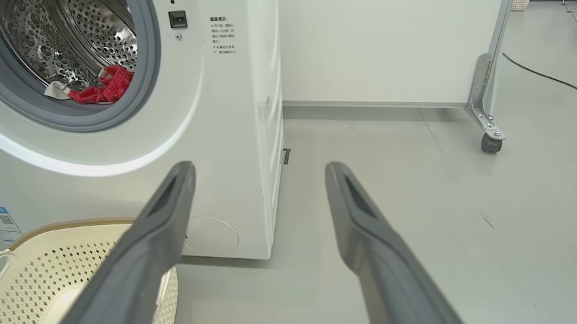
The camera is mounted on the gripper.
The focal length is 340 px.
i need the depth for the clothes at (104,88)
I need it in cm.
55.9

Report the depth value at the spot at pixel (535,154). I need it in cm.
96.4

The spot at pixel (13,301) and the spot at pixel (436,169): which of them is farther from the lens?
spot at pixel (436,169)

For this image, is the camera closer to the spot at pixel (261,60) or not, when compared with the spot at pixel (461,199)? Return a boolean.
true

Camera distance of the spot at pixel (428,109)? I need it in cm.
119.7

